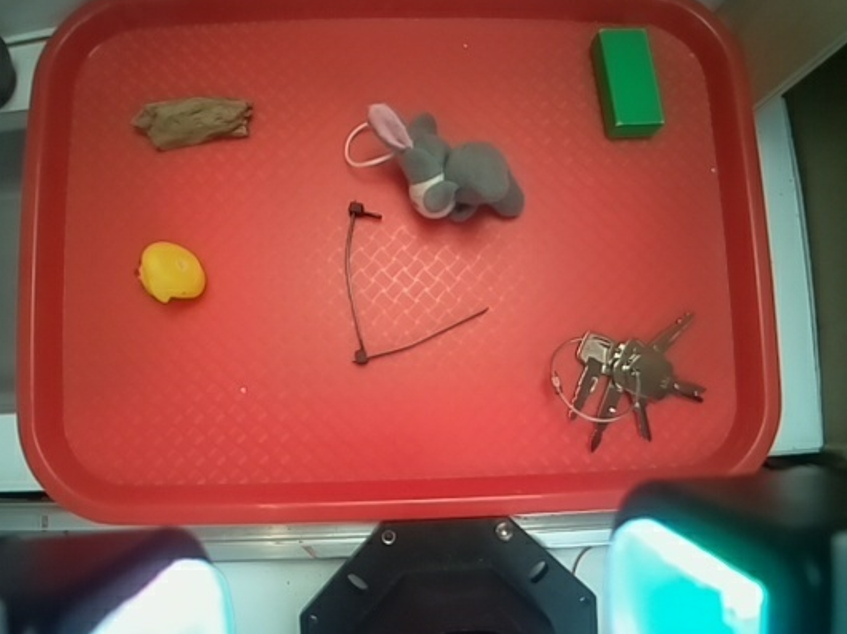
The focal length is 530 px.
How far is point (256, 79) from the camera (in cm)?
29.6
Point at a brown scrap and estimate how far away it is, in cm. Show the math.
Location: (194, 122)
Endpoints: (135, 130), (251, 111)
Span in pixels = sqrt((251 - 135)**2 + (130 - 111)**2) = 118 px
True span ~ 6.8 cm
Distance = focal length * true span / span in pixels = 530 * 6.8 / 118 = 30.5 cm
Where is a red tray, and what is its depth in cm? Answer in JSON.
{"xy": [59, 270], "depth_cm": 28.3}
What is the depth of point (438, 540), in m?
0.27
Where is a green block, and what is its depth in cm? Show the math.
Location: (625, 82)
Endpoints: (599, 87), (657, 77)
Span in pixels = sqrt((657 - 599)**2 + (87 - 77)**2) = 59 px
True span ~ 3.5 cm
Distance = focal length * true span / span in pixels = 530 * 3.5 / 59 = 31.4 cm
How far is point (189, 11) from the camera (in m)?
0.29
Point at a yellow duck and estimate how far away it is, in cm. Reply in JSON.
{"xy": [170, 273], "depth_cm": 27.2}
